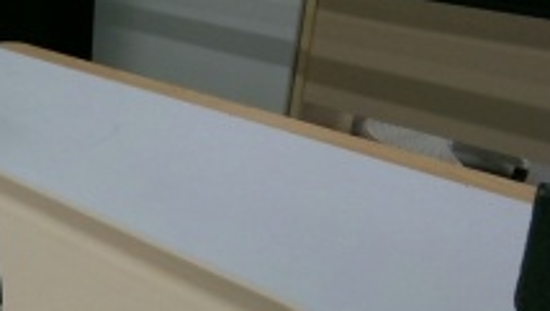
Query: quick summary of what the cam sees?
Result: A blurry close-up of a long pale bluish-white surface with tan edges running diagonally, with grey and brown panels behind it and dark parts at the frame edges.
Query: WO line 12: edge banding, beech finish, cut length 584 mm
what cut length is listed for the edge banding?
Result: 584 mm
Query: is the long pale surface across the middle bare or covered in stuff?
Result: bare
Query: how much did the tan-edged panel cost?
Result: Can't tell the cost from a photo.
Query: distance camera the spot at pixel column 155, row 299
Result: About 0.24m
Query: Please report the distance between the lens and the spot at pixel column 404, row 201.
Result: About 0.38m
